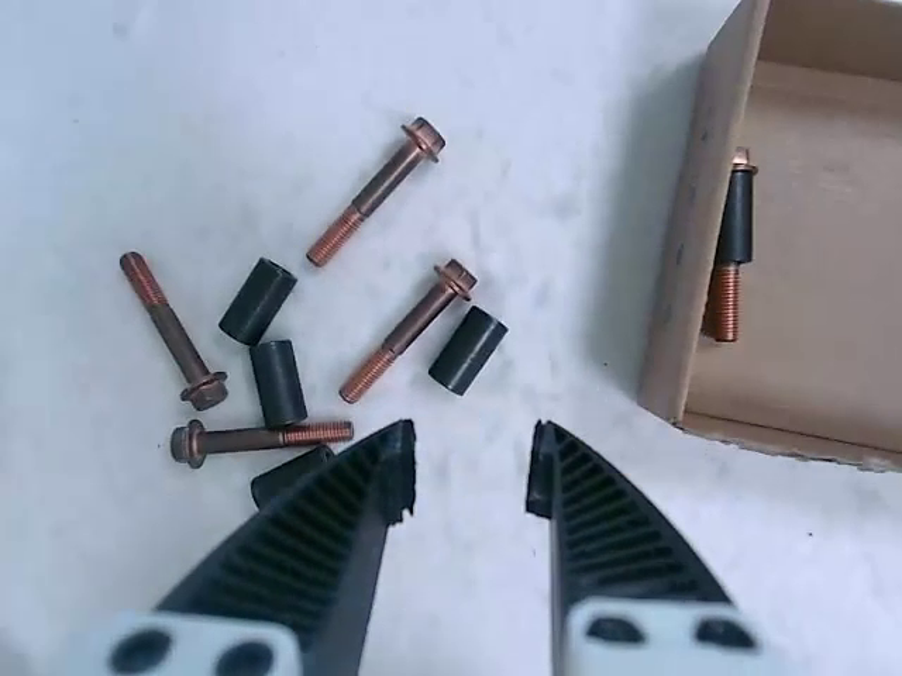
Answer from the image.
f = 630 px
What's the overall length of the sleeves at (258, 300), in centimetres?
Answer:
about 3.6 cm
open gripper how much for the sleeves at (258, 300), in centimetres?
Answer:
about 1.7 cm
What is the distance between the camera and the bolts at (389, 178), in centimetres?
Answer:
about 25.9 cm
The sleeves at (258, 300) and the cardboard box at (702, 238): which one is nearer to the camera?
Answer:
the cardboard box
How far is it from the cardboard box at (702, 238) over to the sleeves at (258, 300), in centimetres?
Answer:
about 17.2 cm
